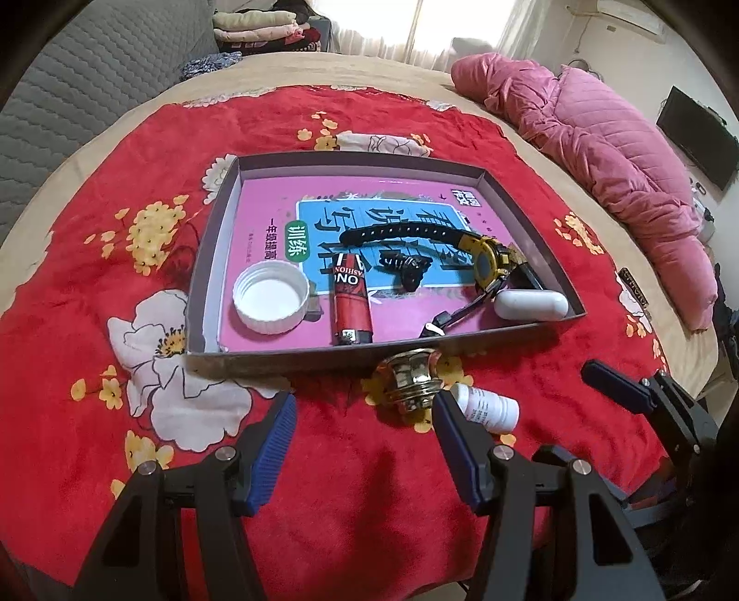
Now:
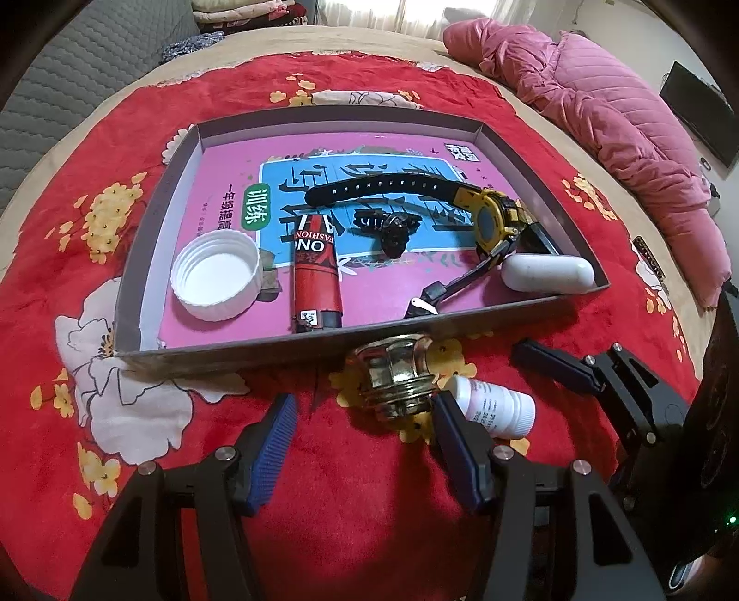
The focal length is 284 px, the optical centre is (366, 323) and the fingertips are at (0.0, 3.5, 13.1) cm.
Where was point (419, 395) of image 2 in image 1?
[431, 392]
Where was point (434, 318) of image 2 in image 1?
[443, 338]
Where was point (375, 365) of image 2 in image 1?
[399, 370]
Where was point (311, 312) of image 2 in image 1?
[351, 331]
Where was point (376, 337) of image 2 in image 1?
[400, 350]
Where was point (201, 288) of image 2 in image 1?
[258, 306]
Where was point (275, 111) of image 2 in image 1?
[306, 153]
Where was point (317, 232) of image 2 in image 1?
[351, 268]
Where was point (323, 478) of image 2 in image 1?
[355, 459]
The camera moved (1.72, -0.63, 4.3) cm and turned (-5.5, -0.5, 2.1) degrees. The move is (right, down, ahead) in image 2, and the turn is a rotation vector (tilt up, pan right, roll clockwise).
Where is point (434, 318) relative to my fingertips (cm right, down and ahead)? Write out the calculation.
Match in image 1: (443, 338)
Lens distortion: small
With the camera's turn undone = (443, 338) rotated by (5.5, 0.5, -2.1) degrees = (446, 308)
Disparity in x = 446 - 434 = 12 px
Pixels from centre = 446 - 366 = 80 px
Depth = (focal length * move right - pixels from centre * move ahead) / disparity = (284 * 1.72 - 80 * 4.3) / 12 = (488.48 - 344) / 12 = 144.48 / 12 = 12.0 cm
Right of the camera = (x - centre x) * depth / focal length = (434 - 366) * 12.0 / 284 = 2.9 cm
Down from the camera = (y - centre y) * depth / focal length = (318 - 323) * 12.0 / 284 = -0.2 cm
From the fingertips = (right, down, depth) - fingertips = (2.9, -0.2, 12.0) - (0.0, 3.5, 13.1) = (2.9, -3.7, -1.1) cm
Between the fingers? no
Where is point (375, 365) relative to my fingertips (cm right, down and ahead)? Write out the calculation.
Match in image 1: (399, 370)
Lens distortion: small
With the camera's turn undone = (399, 370) rotated by (5.5, 0.5, -2.1) degrees = (402, 341)
Disparity in x = 402 - 375 = 27 px
Pixels from centre = 402 - 366 = 36 px
Depth = (focal length * move right - pixels from centre * move ahead) / disparity = (284 * 1.72 - 36 * 4.3) / 27 = (488.48 - 154.8) / 27 = 333.68 / 27 = 12.4 cm
Right of the camera = (x - centre x) * depth / focal length = (375 - 366) * 12.4 / 284 = 0.4 cm
Down from the camera = (y - centre y) * depth / focal length = (365 - 323) * 12.4 / 284 = 1.8 cm
From the fingertips = (right, down, depth) - fingertips = (0.4, 1.8, 12.4) - (0.0, 3.5, 13.1) = (0.4, -1.7, -0.7) cm
Between the fingers? maybe
